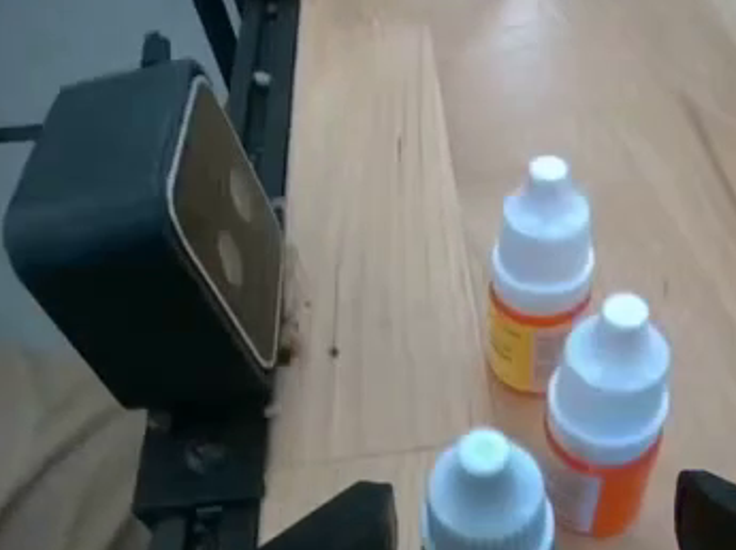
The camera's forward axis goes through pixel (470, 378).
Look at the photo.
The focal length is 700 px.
Estimate the white-capped bottle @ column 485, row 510's position minus the fingertip point, component-wise along the camera axes x right, y down, z forward, in cm.
(-0.9, -0.4, -3.1)
